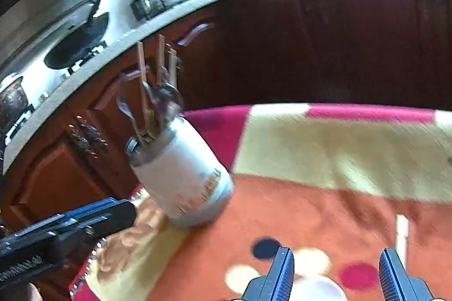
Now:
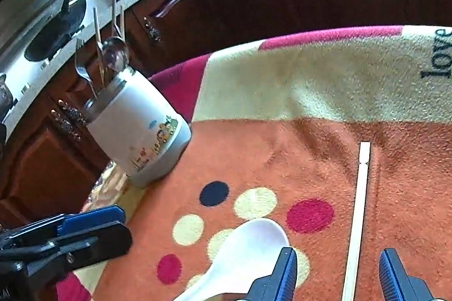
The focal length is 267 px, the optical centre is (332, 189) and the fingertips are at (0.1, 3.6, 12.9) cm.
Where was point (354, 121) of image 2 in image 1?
[393, 197]
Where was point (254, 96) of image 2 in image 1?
[299, 161]
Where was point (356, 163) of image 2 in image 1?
[394, 234]
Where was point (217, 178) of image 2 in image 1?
[267, 234]
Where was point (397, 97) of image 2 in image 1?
[429, 179]
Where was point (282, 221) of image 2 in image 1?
[336, 280]
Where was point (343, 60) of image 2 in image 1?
[384, 141]
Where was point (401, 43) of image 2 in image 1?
[434, 132]
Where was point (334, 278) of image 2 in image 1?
out of view
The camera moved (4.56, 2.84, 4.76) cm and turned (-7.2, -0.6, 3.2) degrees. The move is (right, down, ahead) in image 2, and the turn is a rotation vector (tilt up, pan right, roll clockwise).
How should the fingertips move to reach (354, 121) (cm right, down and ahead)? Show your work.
Match in image 1: (393, 197)
Lens distortion: small
Corrected for the turn = (393, 197) rotated by (7.2, 0.6, -3.2) degrees = (396, 160)
Parallax in x = 396 − 354 = 42 px
Pixels from centre = 396 − 332 = 64 px
Depth = (focal length × move right − pixels from centre × move ahead) / parallax = (267 × 4.56 − 64 × 4.76) / 42 = (1217.52 − 304.64) / 42 = 912.88 / 42 = 21.7 cm
Right of the camera = (x − centre x) × depth / focal length = (354 − 332) × 21.7 / 267 = 1.8 cm
Down from the camera = (y − centre y) × depth / focal length = (121 − 189) × 21.7 / 267 = -5.5 cm
Offset = (right, down, depth) − fingertips = (1.8, -5.5, 21.7) − (0.1, 3.6, 12.9) = (1.7, -9.1, 8.8) cm
Between the fingers? no
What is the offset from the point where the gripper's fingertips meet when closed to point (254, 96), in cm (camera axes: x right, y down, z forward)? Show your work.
Match in image 1: (299, 161)
Lens distortion: too large to triangulate
Depth ≈ 27.1 cm
Right of the camera ≈ -8.6 cm
Down from the camera ≈ -10.2 cm
Offset = (right, down, depth) − fingertips = (-8.6, -10.2, 27.1) − (0.1, 3.6, 12.9) = (-8.7, -13.8, 14.2) cm
Between the fingers? no
